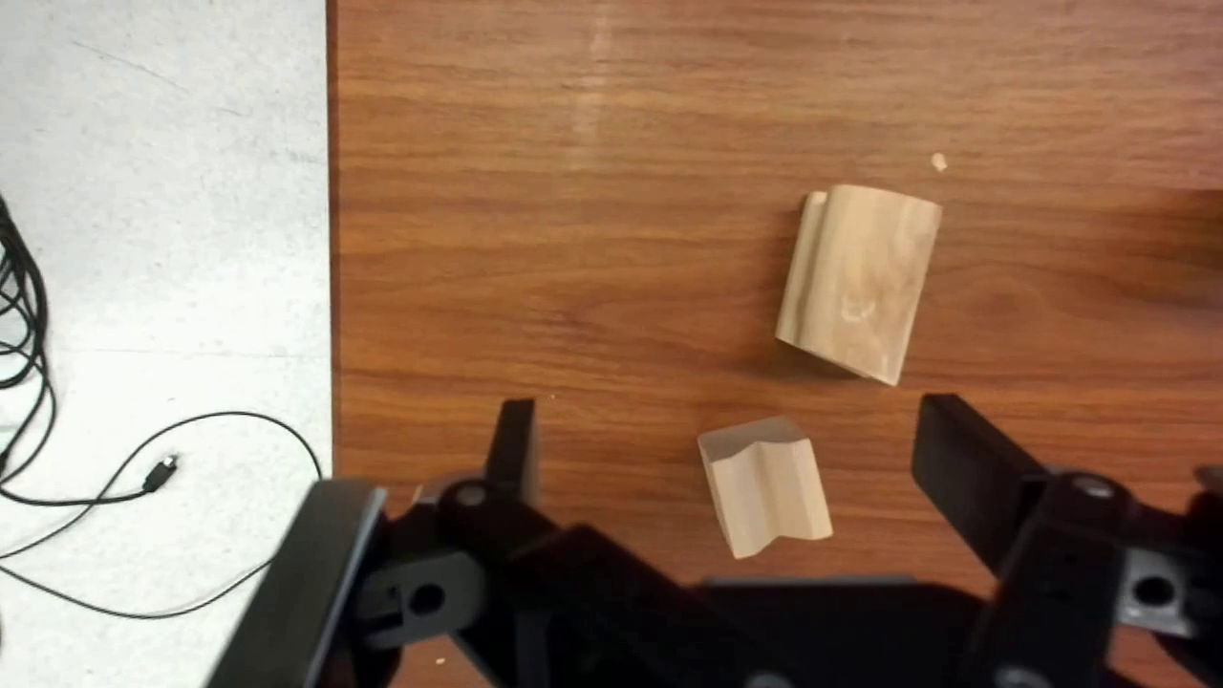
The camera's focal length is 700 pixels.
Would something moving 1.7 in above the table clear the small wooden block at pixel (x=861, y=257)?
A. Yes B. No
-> A
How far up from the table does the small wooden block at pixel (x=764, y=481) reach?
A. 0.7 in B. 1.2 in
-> B
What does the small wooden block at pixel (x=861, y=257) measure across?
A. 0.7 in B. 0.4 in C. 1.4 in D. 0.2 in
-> C
